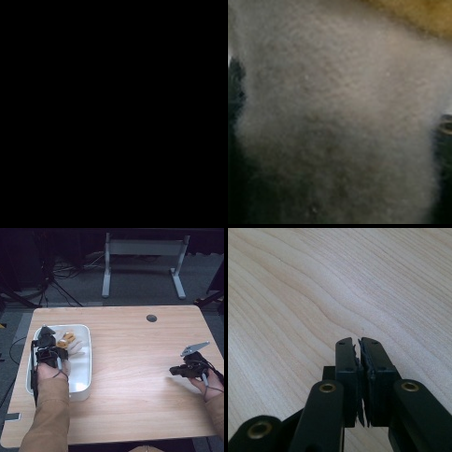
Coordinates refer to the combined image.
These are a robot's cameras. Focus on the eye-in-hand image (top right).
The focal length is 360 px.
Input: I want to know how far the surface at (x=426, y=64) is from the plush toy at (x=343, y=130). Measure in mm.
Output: 19
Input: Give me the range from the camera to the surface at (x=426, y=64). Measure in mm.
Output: 68
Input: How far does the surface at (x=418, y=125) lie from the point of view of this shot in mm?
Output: 68
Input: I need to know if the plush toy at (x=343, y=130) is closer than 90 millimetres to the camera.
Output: Yes
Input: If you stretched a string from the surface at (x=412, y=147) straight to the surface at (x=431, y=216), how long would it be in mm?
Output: 14
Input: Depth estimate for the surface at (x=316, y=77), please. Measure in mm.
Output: 64
